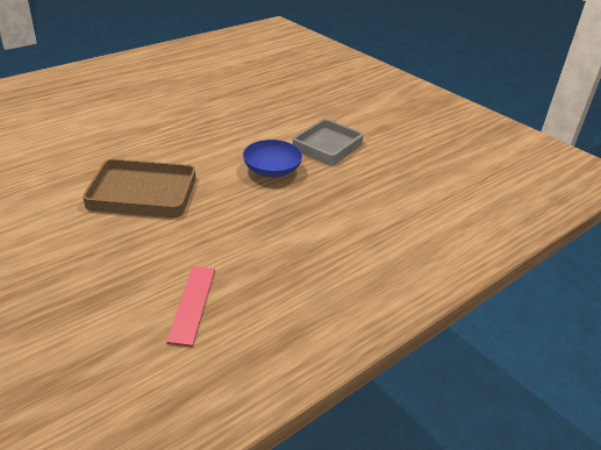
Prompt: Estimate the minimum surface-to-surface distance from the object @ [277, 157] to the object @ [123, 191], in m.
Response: roughly 0.072 metres

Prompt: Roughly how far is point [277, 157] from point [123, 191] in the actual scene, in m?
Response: roughly 0.235 metres

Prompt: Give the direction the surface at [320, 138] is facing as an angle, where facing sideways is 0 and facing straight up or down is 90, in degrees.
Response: roughly 89 degrees

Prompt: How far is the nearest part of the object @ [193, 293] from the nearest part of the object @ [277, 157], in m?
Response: roughly 0.188 metres

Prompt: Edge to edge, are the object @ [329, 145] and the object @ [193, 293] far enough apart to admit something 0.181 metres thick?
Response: yes

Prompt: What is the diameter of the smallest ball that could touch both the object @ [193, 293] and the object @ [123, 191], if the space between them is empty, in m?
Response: roughly 0.101 metres

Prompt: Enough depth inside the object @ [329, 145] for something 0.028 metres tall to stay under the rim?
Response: no

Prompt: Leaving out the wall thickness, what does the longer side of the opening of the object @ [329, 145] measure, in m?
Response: roughly 0.083 metres

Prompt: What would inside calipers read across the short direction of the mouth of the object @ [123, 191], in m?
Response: roughly 0.097 metres

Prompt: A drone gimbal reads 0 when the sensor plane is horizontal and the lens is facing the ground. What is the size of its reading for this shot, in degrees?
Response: roughly 51 degrees

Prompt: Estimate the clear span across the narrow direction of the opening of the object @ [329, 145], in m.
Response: roughly 0.070 metres

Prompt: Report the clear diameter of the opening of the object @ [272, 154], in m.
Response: roughly 0.085 metres

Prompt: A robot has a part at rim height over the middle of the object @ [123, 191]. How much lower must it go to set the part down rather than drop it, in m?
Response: roughly 0.015 metres

